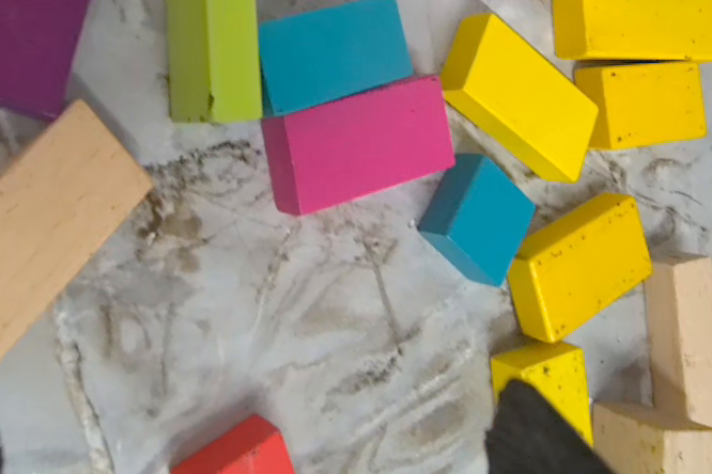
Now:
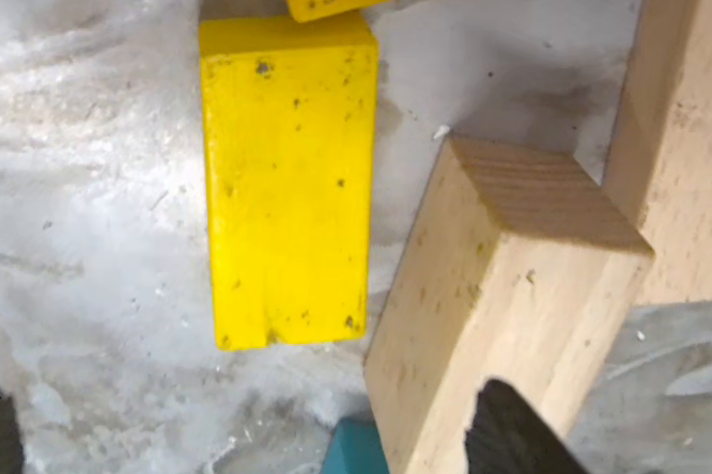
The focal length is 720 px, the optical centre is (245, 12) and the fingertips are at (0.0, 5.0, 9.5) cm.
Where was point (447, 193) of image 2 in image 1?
[612, 433]
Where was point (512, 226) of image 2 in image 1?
[665, 429]
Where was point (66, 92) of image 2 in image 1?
[435, 417]
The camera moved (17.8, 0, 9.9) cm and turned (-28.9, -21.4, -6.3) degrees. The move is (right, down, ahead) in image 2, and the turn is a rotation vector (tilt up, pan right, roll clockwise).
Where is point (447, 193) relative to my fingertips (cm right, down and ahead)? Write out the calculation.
Match in image 1: (612, 433)
Lens distortion: small
Corrected for the turn = (612, 433) rotated by (28.9, 21.4, 6.3) degrees = (894, 133)
Disparity in x = 894 - 447 = 447 px
Pixels from centre = 894 - 245 = 649 px
Depth = (focal length * move right - pixels from centre * move ahead) / disparity = (720 * 17.8 - 649 * 9.9) / 447 = (12816 - 6425.1) / 447 = 6390.9 / 447 = 14.3 cm
Right of the camera: about 4.0 cm
Down from the camera: about 3.4 cm
From the fingertips = (right, down, depth) - fingertips = (4.0, 3.4, 14.3) - (0.0, 5.0, 9.5) = (4.0, -1.6, 4.8) cm
Would closing now pinch that exact spot? no
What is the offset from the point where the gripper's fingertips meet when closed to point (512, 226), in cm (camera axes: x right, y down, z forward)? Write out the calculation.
Match in image 1: (665, 429)
Lens distortion: small
Corrected for the turn = (665, 429) rotated by (28.9, 21.4, 6.3) degrees = (968, 144)
Disparity in x = 968 - 512 = 456 px
Pixels from centre = 968 - 245 = 723 px
Depth = (focal length * move right - pixels from centre * move ahead) / disparity = (720 * 17.8 - 723 * 9.9) / 456 = (12816 - 7157.7) / 456 = 5658.3 / 456 = 12.4 cm
Right of the camera: about 4.6 cm
Down from the camera: about 3.5 cm
From the fingertips = (right, down, depth) - fingertips = (4.6, 3.5, 12.4) - (0.0, 5.0, 9.5) = (4.6, -1.5, 2.9) cm
Would closing now pinch that exact spot? no
